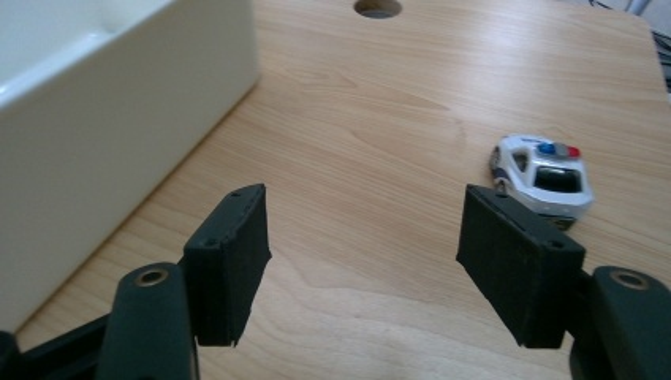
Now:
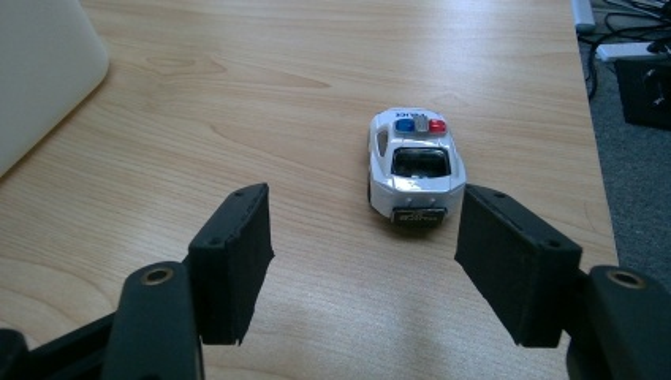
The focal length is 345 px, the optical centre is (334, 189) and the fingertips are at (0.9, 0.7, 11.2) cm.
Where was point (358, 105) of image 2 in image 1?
[476, 128]
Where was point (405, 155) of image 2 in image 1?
[544, 172]
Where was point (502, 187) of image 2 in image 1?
[609, 210]
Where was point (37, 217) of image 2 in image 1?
[218, 189]
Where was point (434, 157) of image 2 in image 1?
[569, 177]
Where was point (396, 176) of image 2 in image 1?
[537, 188]
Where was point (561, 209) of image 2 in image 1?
[664, 233]
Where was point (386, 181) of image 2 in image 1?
[528, 191]
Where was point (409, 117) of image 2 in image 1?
[540, 143]
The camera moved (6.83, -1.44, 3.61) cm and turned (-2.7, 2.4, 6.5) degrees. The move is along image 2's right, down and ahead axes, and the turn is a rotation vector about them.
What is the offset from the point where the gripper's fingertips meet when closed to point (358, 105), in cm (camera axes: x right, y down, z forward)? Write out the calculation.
In image 1: (476, 128)
Lens distortion: small
Without the rotation = (476, 128) rotated by (2.7, -2.4, -6.5) degrees = (452, 97)
Parallax in x = 452 − 358 = 94 px
Pixels from centre = 452 − 334 = 118 px
Depth = (focal length × move right − pixels from centre × move ahead) ÷ parallax = (345 × 6.83 − 118 × 3.61) ÷ 94 = (2356.35 − 425.98) ÷ 94 = 1930.37 ÷ 94 = 20.5 cm
Right of the camera = (x − centre x) × depth ÷ focal length = (358 − 334) × 20.5 ÷ 345 = 1.4 cm
Down from the camera = (y − centre y) × depth ÷ focal length = (105 − 189) × 20.5 ÷ 345 = -5.0 cm
Offset = (right, down, depth) − fingertips = (1.4, -5.0, 20.5) − (0.9, 0.7, 11.2) = (0.5, -5.7, 9.3) cm
Between the fingers? no
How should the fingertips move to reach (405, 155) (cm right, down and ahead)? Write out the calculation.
In image 1: (544, 172)
Lens distortion: small
Without the rotation = (544, 172) rotated by (2.7, -2.4, -6.5) degrees = (522, 134)
Parallax in x = 522 − 405 = 117 px
Pixels from centre = 522 − 334 = 188 px
Depth = (focal length × move right − pixels from centre × move ahead) ÷ parallax = (345 × 6.83 − 188 × 3.61) ÷ 117 = (2356.35 − 678.68) ÷ 117 = 1677.67 ÷ 117 = 14.3 cm
Right of the camera = (x − centre x) × depth ÷ focal length = (405 − 334) × 14.3 ÷ 345 = 2.9 cm
Down from the camera = (y − centre y) × depth ÷ focal length = (155 − 189) × 14.3 ÷ 345 = -1.4 cm
Offset = (right, down, depth) − fingertips = (2.9, -1.4, 14.3) − (0.9, 0.7, 11.2) = (2.0, -2.1, 3.1) cm
Between the fingers? no
